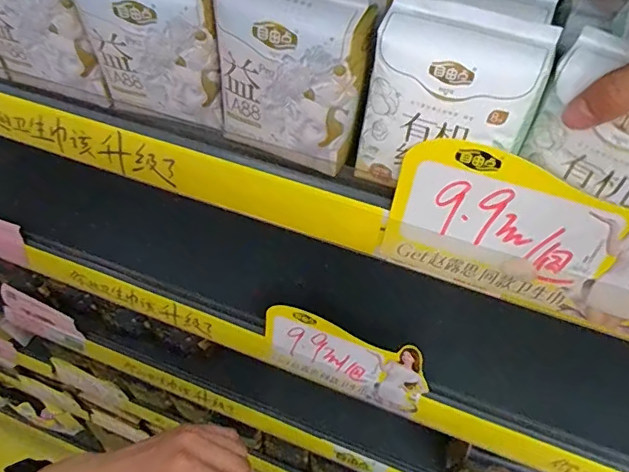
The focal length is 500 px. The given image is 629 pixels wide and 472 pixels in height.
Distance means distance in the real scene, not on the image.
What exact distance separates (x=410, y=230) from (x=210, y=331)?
0.314 m

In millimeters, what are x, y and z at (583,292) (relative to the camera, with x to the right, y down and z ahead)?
(170, 36, 315)

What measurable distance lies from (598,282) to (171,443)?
32.9 centimetres

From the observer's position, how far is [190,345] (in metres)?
0.741

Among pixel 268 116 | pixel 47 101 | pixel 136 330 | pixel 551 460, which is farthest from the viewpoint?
pixel 136 330

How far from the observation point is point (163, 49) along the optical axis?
319 mm

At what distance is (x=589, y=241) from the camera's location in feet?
0.976

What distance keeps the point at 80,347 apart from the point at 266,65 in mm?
669

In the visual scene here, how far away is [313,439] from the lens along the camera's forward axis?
2.379 ft

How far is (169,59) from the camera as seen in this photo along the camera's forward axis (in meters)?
0.324

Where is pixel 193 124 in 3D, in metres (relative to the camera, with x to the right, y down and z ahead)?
(-0.089, -0.081, 0.363)

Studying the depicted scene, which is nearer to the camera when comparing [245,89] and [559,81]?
[559,81]

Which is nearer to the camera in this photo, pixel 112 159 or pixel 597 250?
pixel 597 250

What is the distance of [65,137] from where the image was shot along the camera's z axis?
39.3cm

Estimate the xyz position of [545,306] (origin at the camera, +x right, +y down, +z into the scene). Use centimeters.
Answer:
(15.2, 4.6, 32.9)

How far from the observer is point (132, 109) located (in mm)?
368

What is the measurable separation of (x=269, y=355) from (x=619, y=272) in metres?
0.361

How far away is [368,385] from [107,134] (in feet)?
1.142

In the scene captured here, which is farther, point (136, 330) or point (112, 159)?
point (136, 330)

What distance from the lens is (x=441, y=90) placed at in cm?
27.6

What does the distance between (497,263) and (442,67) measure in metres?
0.133

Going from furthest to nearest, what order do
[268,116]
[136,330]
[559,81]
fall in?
[136,330]
[268,116]
[559,81]

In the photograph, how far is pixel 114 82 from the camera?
1.165 feet
